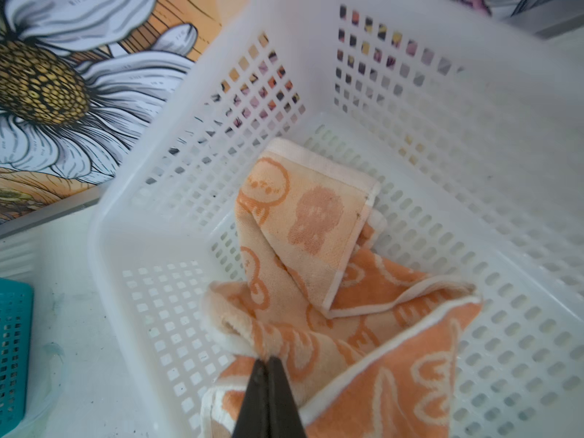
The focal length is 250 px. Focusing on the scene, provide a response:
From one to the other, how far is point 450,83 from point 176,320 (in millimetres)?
231

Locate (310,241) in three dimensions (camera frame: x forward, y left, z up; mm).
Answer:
(211, -15, -19)

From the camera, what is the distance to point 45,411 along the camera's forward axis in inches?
12.08

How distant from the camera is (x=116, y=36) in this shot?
186mm

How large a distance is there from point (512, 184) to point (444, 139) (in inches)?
1.80

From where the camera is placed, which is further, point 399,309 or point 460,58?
point 399,309

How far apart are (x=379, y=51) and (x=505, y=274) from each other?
0.173m

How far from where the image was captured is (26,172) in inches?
12.59

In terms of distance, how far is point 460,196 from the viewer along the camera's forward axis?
0.648 ft

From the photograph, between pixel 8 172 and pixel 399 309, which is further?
pixel 8 172

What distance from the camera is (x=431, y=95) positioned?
0.517 feet

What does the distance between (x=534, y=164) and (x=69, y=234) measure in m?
0.522

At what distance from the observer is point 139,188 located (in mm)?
192

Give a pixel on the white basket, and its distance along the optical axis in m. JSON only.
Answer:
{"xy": [492, 113], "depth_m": 0.138}

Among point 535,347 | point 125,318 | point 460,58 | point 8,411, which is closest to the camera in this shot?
point 460,58

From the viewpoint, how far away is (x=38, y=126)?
0.821 ft

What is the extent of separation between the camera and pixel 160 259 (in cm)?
21.4

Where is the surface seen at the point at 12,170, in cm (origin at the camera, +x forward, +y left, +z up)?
(31.0, 39.1, 6.4)

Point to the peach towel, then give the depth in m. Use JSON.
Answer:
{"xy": [322, 212], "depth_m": 0.217}
